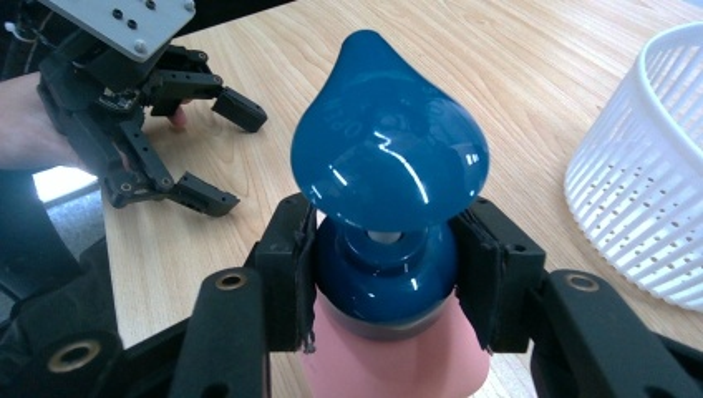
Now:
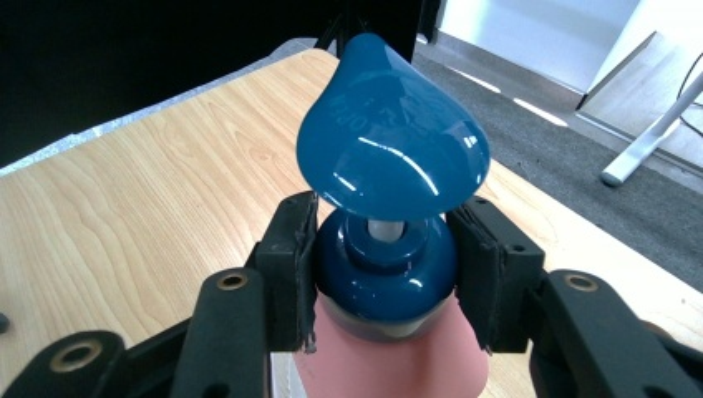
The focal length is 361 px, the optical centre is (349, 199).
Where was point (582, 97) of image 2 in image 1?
out of view
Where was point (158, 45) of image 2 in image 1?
out of view
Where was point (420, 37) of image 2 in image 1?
out of view
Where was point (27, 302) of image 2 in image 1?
[270, 114]
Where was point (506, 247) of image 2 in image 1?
on the gripper
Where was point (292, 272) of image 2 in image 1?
on the gripper
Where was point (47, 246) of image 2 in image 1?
[278, 74]
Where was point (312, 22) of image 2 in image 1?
out of view
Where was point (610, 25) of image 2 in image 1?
out of view
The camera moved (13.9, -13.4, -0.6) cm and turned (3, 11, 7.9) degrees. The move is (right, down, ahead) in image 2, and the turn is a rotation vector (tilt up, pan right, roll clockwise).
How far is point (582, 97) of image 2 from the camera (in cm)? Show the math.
Match in image 1: out of view, so can't triangulate
Depth by eye ≈ 144.5 cm
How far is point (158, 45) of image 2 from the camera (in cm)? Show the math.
Match in image 1: out of view, so can't triangulate
Depth by eye ≈ 111.0 cm
